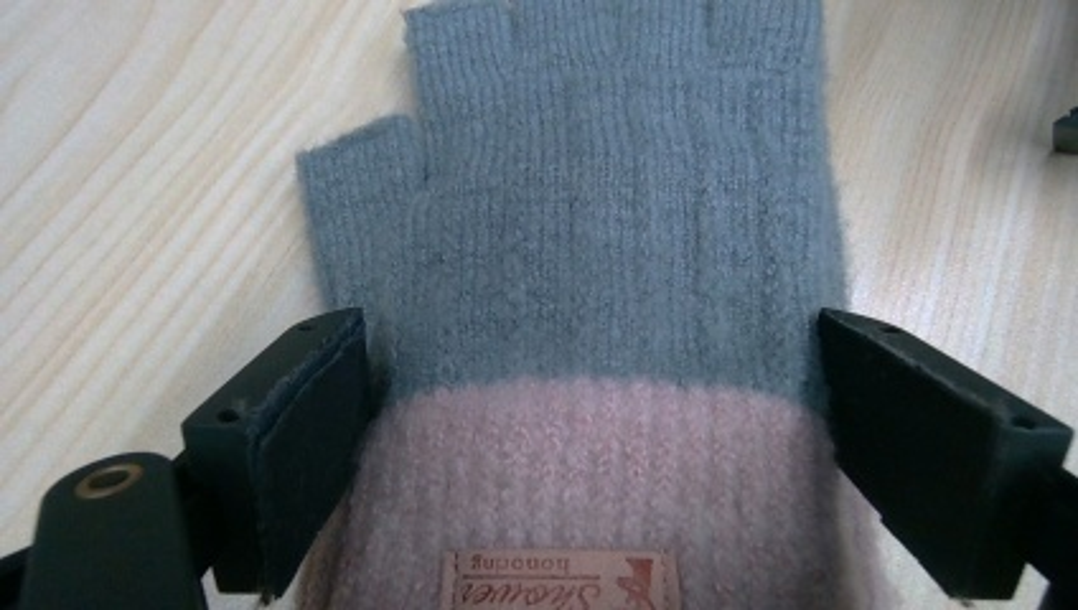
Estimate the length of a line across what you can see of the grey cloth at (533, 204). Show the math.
Real size ≈ 10.7 cm
Endpoints: (308, 204), (835, 204)
Apparent size = 835 - 308 = 527 px
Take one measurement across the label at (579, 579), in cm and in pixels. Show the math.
Real size ≈ 3.3 cm
Endpoints: (443, 579), (677, 579)
Apparent size = 677 - 443 = 234 px
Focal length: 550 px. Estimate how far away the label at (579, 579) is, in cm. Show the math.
Depth = focal length · real size / apparent size = 550 · 3.3 / 234 = 7.8 cm
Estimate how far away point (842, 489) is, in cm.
8.7
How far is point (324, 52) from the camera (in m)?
0.14
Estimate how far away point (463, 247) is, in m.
0.10
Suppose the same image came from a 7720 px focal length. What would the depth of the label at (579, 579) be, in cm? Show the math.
Depth = focal length · real size / apparent size = 7720 · 3.3 / 234 = 108.9 cm
